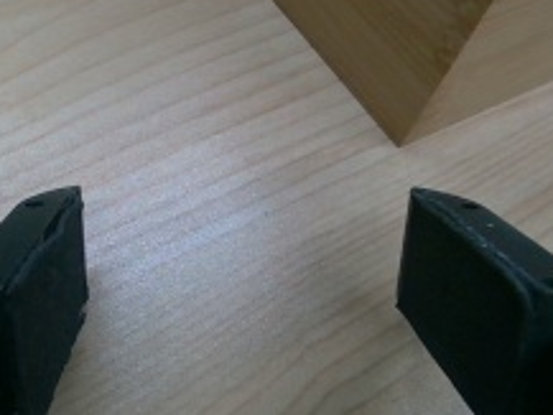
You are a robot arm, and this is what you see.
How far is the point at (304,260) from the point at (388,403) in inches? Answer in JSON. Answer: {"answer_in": 1.2}
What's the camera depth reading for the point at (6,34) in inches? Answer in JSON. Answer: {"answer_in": 5.2}
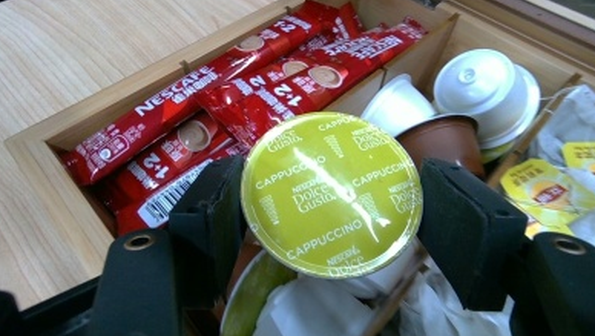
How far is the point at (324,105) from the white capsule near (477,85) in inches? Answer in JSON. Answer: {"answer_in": 3.0}
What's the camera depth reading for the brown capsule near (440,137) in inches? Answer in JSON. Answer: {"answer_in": 5.9}
